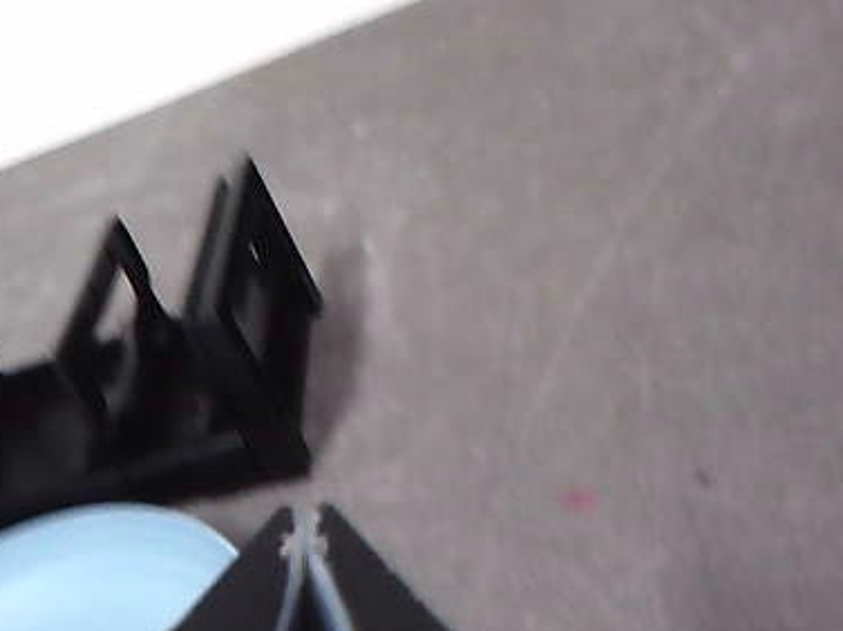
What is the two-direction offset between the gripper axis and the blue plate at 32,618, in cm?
The alignment correction needed for the blue plate at 32,618 in the gripper's own frame is 9.9 centimetres to the left and 15.7 centimetres down.
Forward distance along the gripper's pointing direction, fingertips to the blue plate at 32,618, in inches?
Estimated 7.6 inches.
